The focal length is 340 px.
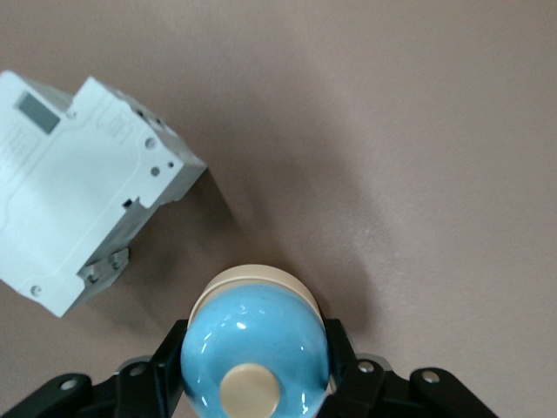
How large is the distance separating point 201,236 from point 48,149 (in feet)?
0.215

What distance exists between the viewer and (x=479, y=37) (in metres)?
0.139

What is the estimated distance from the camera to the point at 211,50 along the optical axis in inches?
5.57

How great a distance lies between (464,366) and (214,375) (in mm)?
115

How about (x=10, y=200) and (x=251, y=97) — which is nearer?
(x=10, y=200)

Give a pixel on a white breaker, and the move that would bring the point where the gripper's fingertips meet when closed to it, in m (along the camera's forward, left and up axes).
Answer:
(78, 192), offset (-0.050, 0.058, 0.066)

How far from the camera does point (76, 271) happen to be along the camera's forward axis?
117mm

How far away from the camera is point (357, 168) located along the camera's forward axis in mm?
146

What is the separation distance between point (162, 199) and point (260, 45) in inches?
3.01

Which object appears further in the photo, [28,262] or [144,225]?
[144,225]

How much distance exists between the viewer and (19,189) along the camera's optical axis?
0.374 feet

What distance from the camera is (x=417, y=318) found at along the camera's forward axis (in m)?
0.152

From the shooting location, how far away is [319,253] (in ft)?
0.491

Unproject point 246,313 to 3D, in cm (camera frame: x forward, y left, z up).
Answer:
(12.2, 1.2, -3.8)

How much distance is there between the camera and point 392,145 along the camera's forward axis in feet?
0.474

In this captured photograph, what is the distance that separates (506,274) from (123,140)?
0.166 meters

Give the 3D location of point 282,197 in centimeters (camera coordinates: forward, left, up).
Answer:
(14.8, -0.1, 0.6)
